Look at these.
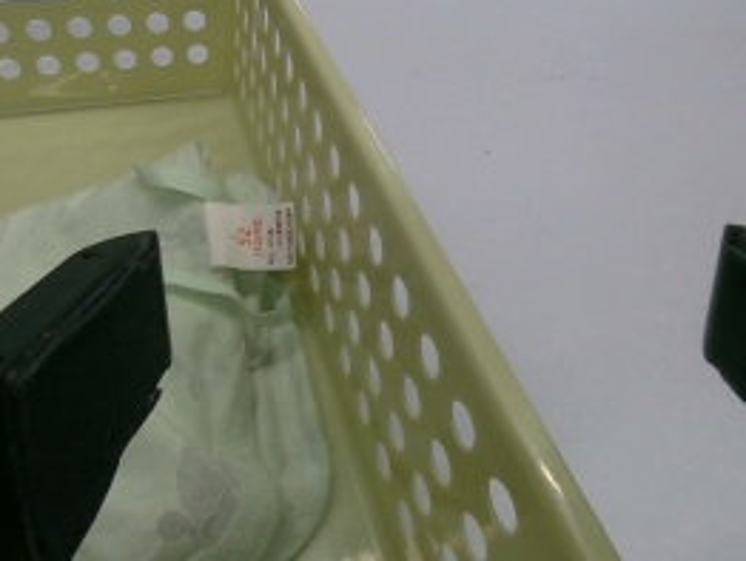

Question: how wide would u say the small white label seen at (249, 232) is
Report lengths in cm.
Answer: 2.6

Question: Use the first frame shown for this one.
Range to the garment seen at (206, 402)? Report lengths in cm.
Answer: 16.0

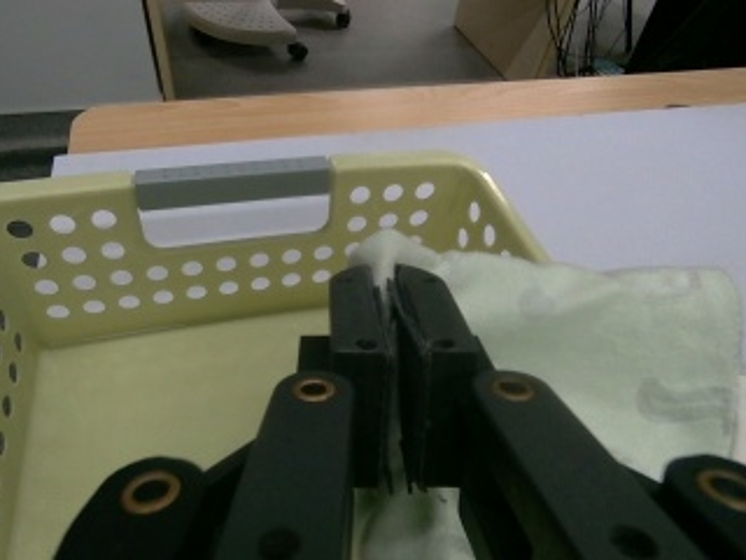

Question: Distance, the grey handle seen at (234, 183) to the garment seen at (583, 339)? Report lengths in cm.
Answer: 14.6

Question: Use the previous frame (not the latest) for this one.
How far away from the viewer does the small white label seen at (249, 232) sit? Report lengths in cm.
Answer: 18.7

